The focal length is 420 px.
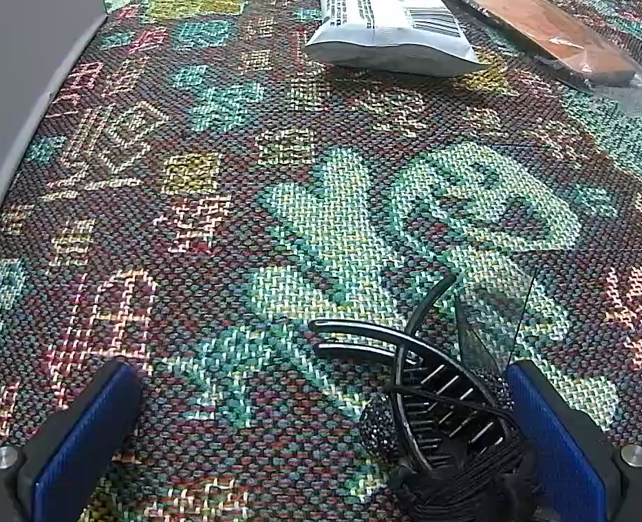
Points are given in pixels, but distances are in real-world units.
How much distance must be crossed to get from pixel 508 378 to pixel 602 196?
0.335ft

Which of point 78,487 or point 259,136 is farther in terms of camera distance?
point 259,136

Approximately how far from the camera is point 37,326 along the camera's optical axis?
11.9cm

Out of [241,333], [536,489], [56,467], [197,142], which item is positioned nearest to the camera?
[56,467]

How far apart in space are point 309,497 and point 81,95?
21.9cm

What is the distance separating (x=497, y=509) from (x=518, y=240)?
0.09 meters

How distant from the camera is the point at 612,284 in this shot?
128 mm

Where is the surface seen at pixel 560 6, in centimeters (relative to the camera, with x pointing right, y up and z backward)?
(21.2, 22.0, -27.9)

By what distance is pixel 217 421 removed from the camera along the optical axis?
106 mm

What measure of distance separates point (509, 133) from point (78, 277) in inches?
7.29

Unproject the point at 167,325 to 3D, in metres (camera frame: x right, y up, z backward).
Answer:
(-0.046, -0.020, -0.121)

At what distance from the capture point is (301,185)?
0.15 meters

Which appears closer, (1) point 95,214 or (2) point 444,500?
(2) point 444,500

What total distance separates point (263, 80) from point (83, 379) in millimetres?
153

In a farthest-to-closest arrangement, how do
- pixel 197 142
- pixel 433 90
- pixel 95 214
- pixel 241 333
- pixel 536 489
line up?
pixel 433 90 > pixel 197 142 > pixel 95 214 > pixel 241 333 > pixel 536 489

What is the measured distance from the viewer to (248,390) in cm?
11.1

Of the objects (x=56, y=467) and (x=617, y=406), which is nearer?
(x=56, y=467)

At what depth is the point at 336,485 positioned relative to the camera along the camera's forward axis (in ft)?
0.32

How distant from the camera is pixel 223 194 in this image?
150 mm

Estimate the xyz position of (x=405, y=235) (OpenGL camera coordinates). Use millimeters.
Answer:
(28, 9, -140)

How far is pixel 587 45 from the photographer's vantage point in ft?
0.67

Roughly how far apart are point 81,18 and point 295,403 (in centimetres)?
26.8

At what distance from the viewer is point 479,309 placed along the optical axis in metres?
0.12
